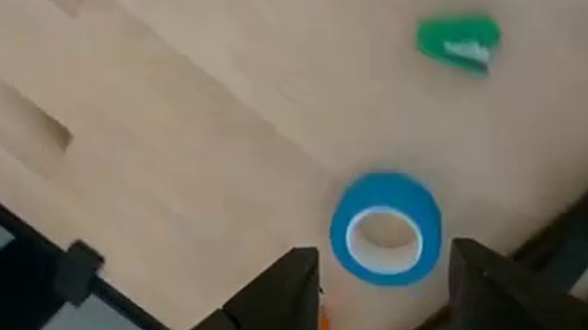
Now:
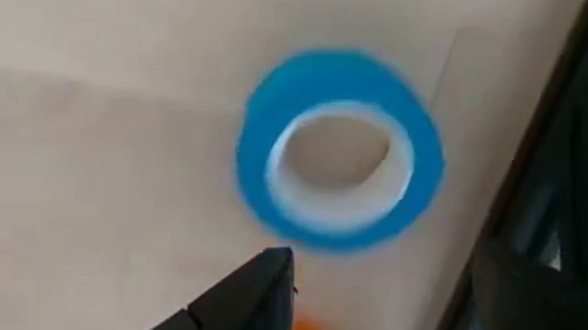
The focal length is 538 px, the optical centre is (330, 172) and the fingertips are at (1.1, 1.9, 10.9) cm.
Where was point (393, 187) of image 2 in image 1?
[406, 261]
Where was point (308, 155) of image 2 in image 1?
[369, 224]
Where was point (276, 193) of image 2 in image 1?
[349, 240]
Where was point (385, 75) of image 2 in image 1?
[430, 202]
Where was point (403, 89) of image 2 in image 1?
[437, 213]
